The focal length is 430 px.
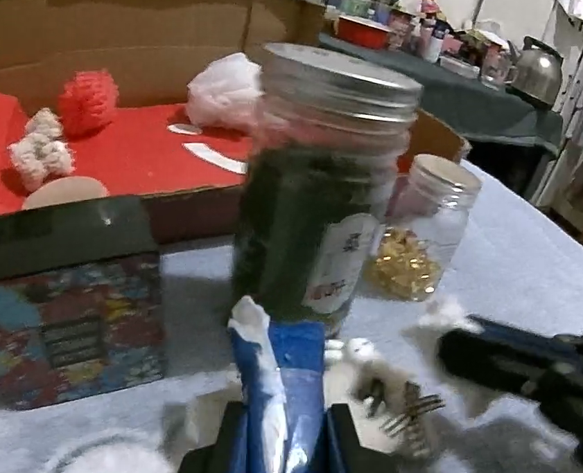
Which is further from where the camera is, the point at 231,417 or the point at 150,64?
the point at 150,64

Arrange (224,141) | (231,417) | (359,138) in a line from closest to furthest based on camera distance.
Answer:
(231,417) → (359,138) → (224,141)

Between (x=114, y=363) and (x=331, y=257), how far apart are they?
89 mm

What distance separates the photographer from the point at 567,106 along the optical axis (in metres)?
1.798

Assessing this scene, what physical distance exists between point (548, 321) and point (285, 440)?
24.0 cm

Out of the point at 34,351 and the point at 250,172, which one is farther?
the point at 250,172

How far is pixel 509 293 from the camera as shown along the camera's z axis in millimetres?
274

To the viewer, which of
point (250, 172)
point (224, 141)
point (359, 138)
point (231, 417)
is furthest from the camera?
point (224, 141)

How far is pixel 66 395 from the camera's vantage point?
13.9cm

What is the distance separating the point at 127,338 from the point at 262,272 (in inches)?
2.23

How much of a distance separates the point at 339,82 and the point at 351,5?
1.510 meters

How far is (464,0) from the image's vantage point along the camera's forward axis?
1716 mm

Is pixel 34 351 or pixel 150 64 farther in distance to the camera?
pixel 150 64

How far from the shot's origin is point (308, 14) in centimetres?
43.7

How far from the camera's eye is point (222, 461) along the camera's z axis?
8.2cm

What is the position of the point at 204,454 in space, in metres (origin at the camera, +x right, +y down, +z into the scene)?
(-0.021, 0.051, 0.089)

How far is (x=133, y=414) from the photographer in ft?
0.472

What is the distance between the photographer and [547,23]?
1.479 m

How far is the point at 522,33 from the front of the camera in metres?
1.597

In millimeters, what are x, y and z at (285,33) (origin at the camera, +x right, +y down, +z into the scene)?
(-5, -236, 451)

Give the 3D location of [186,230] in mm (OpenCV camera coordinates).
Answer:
(-58, -4, 229)

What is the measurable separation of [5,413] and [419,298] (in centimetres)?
22.1

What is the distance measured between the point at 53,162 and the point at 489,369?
285mm
